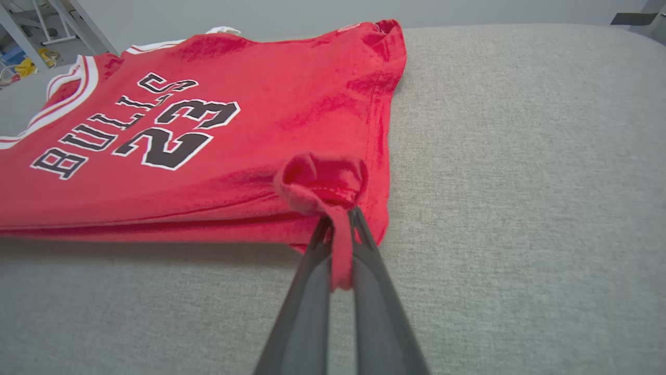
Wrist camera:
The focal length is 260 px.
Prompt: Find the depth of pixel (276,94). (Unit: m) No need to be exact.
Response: 0.24 metres

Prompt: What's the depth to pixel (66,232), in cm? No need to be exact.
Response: 18 centimetres

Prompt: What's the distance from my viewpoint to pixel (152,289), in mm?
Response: 157 millimetres

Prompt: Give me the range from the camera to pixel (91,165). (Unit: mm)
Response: 203 millimetres

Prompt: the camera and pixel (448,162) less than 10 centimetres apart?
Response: no

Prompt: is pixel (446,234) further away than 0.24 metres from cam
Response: no

